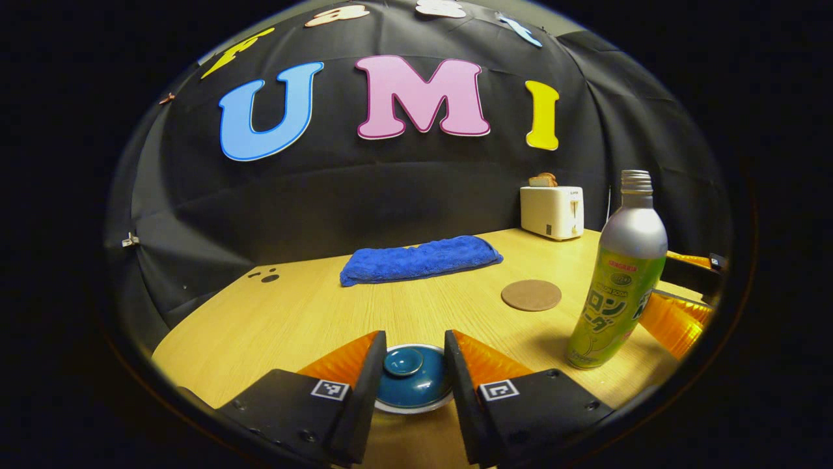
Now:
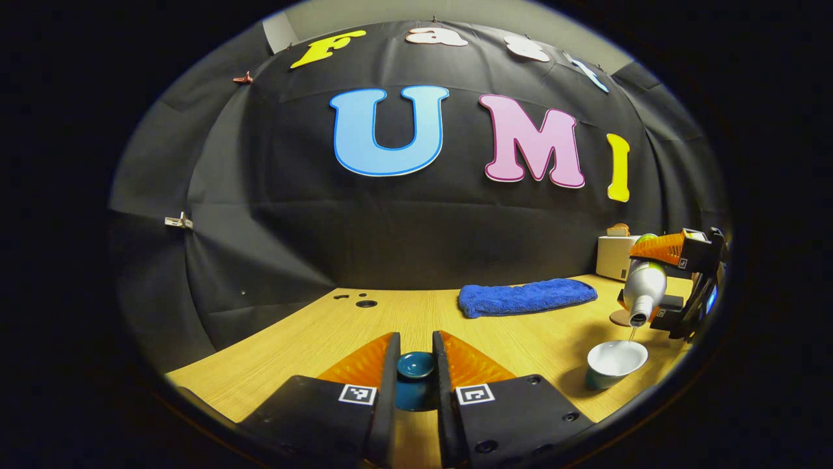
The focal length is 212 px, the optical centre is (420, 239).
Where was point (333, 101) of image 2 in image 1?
[221, 101]
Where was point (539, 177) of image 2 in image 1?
[425, 128]
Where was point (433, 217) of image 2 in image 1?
[312, 188]
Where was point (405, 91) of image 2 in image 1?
[280, 75]
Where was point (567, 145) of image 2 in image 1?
[466, 93]
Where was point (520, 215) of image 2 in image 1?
[406, 172]
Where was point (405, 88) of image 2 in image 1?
[281, 72]
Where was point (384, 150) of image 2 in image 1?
[259, 134]
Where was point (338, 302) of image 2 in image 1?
[248, 280]
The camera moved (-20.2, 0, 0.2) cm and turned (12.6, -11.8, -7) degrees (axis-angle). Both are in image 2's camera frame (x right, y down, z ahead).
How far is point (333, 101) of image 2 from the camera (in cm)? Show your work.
Same point in image 1: (221, 101)
Lens distortion: too large to triangulate
Depth by eye ≈ 45.0 cm
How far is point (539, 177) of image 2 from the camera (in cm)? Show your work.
Same point in image 1: (425, 128)
Lens distortion: too large to triangulate
Depth by eye ≈ 53.9 cm
